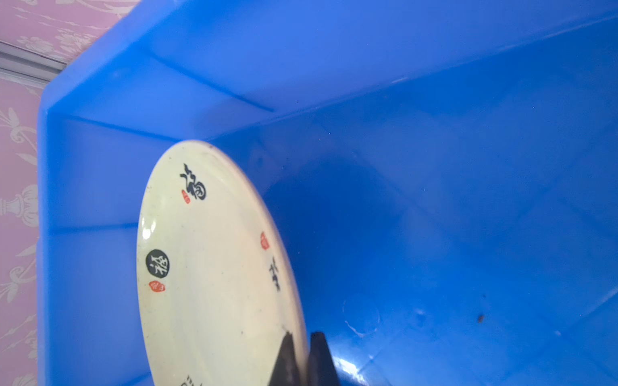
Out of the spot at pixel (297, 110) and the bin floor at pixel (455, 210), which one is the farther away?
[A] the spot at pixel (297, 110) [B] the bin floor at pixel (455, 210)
[A] the spot at pixel (297, 110)
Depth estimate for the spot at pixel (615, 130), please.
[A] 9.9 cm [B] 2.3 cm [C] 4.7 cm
[A] 9.9 cm
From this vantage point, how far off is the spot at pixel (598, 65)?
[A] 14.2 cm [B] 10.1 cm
[B] 10.1 cm
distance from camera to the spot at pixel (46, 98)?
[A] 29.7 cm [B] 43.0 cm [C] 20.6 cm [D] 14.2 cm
[D] 14.2 cm
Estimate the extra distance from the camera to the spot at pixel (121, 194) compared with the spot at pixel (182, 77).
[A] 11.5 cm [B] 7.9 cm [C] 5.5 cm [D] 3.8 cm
[C] 5.5 cm
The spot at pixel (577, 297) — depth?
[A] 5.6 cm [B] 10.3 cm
[B] 10.3 cm
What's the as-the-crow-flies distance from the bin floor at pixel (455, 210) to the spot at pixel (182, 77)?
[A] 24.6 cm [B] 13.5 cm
[B] 13.5 cm
